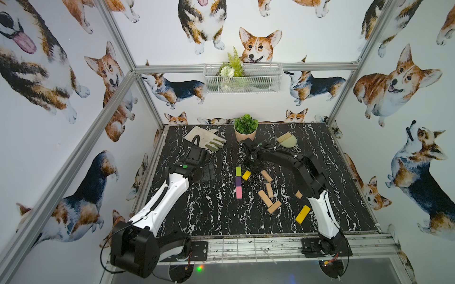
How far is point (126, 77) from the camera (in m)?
0.881
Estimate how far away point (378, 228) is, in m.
0.855
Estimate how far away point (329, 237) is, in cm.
64.2
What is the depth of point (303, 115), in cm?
124.1
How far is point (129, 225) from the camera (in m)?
0.412
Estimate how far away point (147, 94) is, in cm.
104.8
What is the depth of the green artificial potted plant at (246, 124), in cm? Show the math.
Edges: (234, 124), (258, 124)
Real size ~ 14.3 cm
Apparent size = 258 - 234 = 24 px
Focal length ~ 180 px
Distance from the camera = focal length * real size / apparent size = 180 * 14.3 / 24 = 107.2 cm
